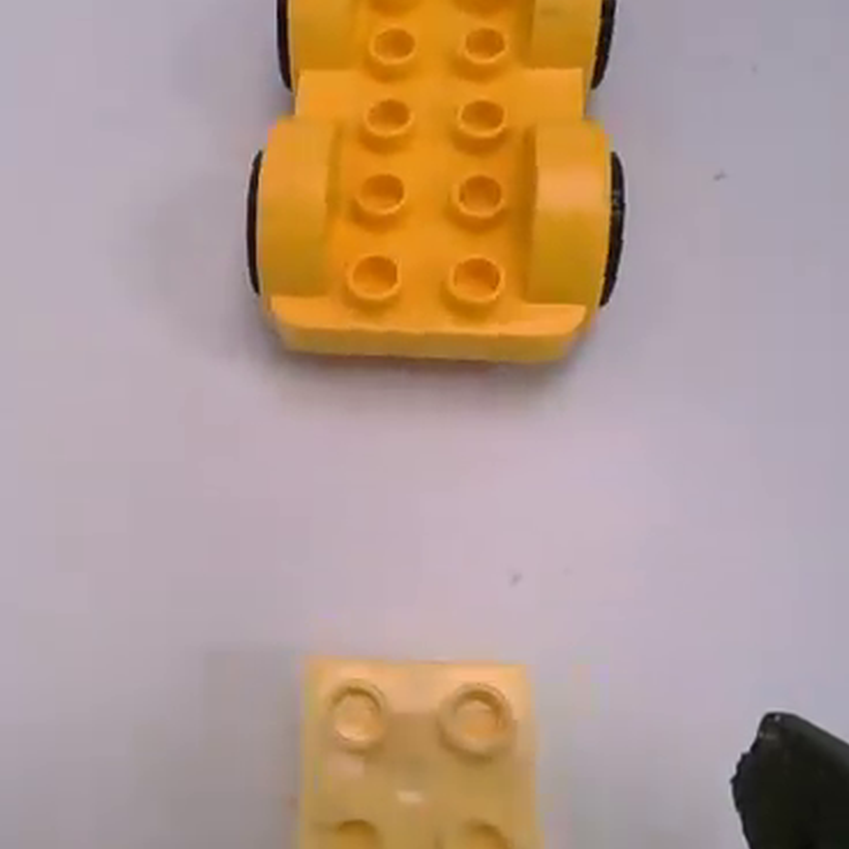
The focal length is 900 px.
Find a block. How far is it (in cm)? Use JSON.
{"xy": [418, 815], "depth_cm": 11.9}
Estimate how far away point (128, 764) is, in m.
0.145
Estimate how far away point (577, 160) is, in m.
0.139
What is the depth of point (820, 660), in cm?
13.8
